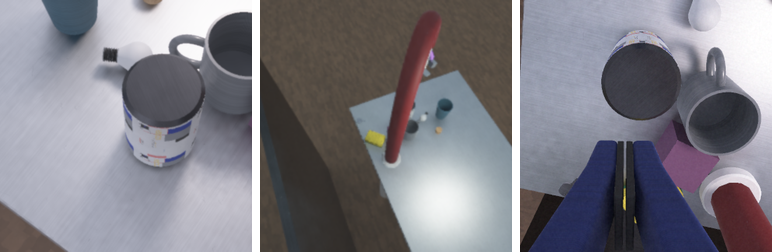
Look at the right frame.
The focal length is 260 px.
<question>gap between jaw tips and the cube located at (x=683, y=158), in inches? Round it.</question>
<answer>9 inches</answer>
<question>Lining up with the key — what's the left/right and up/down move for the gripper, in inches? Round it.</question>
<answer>left: 4 inches, down: 8 inches</answer>
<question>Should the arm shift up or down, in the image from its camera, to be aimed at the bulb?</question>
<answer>up</answer>
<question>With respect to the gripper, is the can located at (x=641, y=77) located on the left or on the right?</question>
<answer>right</answer>
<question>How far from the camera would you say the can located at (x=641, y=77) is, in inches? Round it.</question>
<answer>9 inches</answer>
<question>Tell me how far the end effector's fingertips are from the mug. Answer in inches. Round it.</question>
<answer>11 inches</answer>
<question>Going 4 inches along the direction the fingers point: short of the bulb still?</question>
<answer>yes</answer>
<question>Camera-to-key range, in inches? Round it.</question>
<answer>17 inches</answer>
